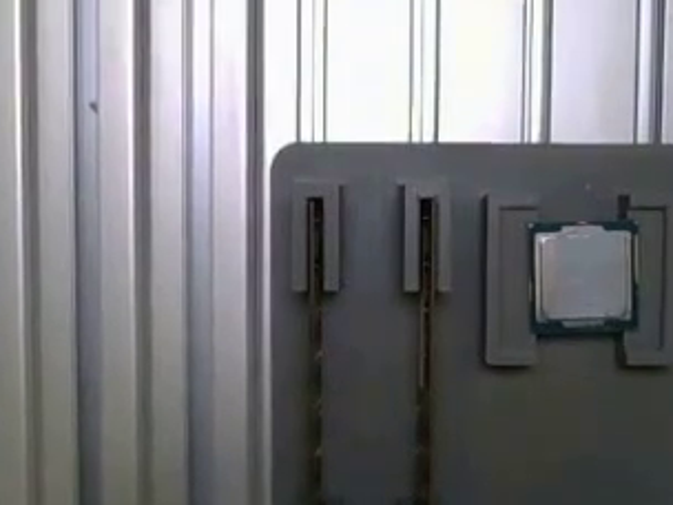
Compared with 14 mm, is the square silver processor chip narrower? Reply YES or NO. NO
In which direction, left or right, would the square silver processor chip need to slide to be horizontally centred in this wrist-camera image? Left
